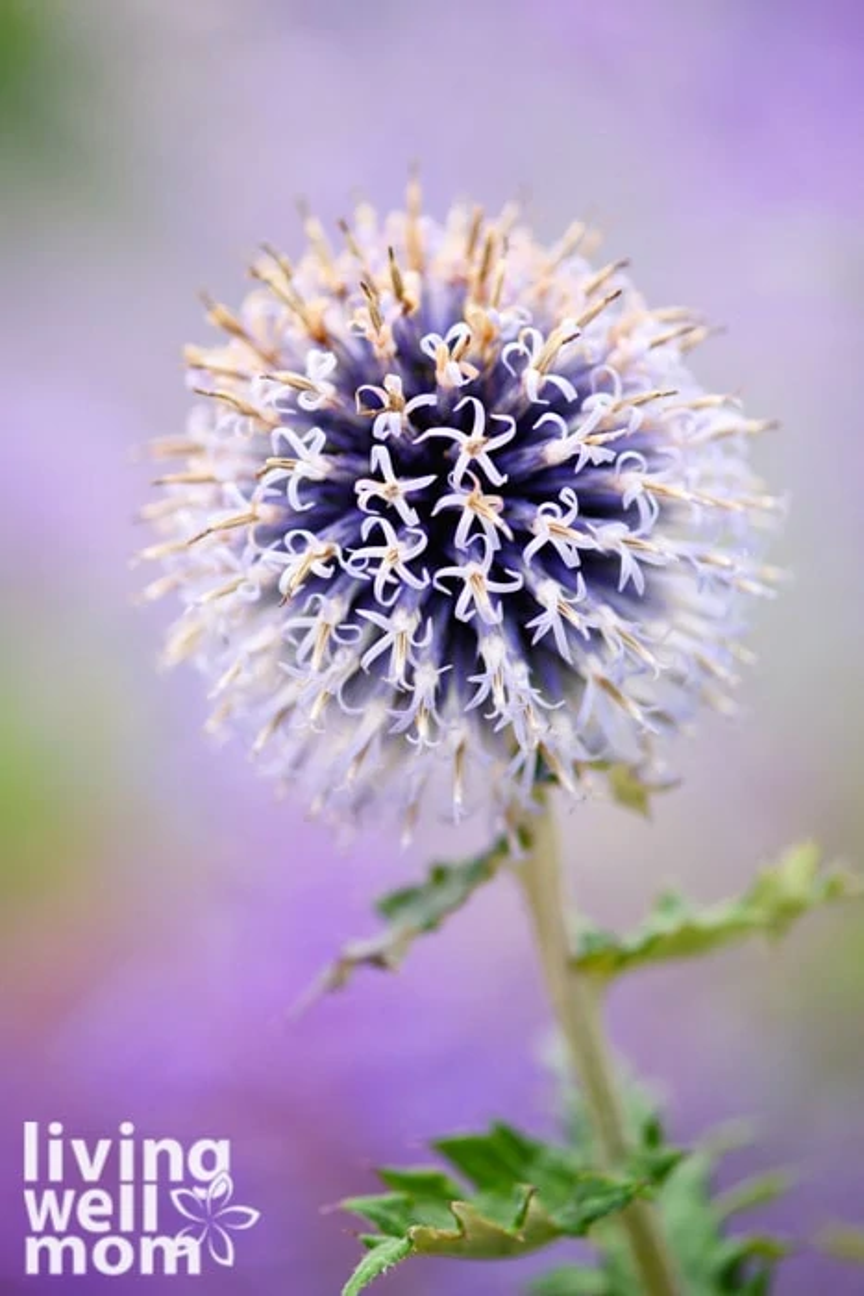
the green stem at (587, 1045) depth - 138 millimetres
